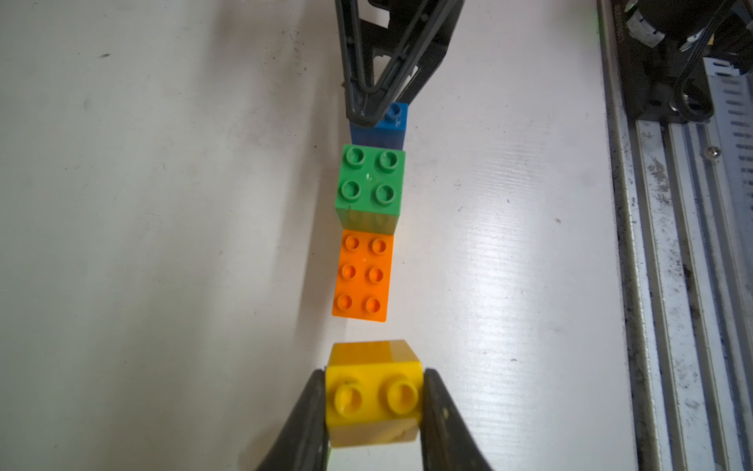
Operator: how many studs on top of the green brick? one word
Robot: Four
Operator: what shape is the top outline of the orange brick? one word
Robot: Rectangle
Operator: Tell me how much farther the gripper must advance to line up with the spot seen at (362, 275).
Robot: 2.4 in.
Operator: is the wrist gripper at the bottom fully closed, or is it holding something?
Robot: Closed on a yellow brick
